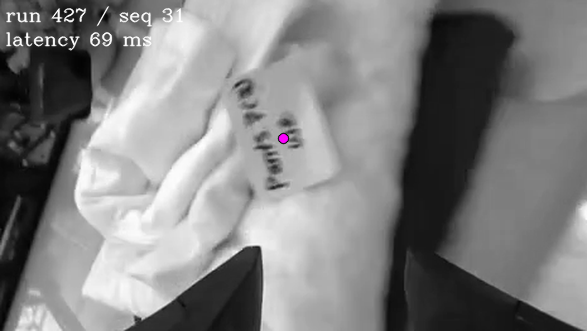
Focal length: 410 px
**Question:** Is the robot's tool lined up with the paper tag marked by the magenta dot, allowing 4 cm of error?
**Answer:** Yes.

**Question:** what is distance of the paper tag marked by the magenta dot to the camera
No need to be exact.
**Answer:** Approximately 18 cm.

